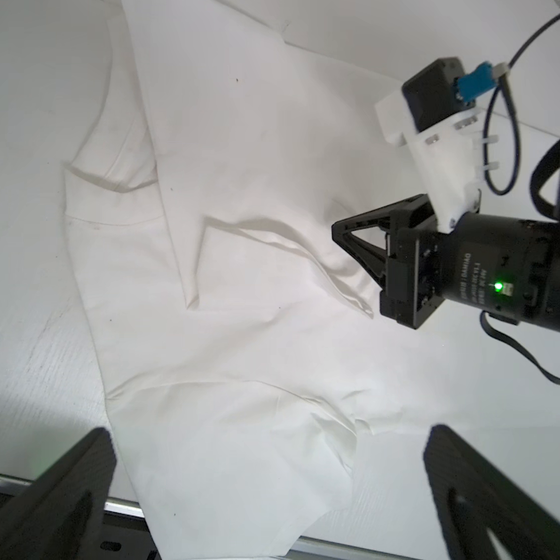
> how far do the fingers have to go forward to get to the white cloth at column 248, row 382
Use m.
Measured along the approach axis, the fingertips are short of the white cloth at column 248, row 382 by 0.165 m.
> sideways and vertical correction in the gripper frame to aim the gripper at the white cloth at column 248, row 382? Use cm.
The alignment correction needed for the white cloth at column 248, row 382 in the gripper frame is 2.0 cm left and 15.0 cm down.
